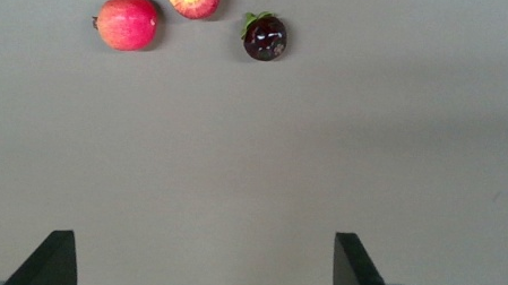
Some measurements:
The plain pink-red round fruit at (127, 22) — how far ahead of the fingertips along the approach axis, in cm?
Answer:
41.6 cm
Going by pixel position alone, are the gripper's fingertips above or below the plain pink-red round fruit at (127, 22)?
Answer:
Below
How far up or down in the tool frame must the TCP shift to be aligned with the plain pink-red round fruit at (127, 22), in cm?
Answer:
Up by 11.4 cm
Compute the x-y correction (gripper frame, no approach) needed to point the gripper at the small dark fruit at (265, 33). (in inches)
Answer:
Right by 2.1 in and up by 3.9 in
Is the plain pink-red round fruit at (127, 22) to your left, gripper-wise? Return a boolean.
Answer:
True
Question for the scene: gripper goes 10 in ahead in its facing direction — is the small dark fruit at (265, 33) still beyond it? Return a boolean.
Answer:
True
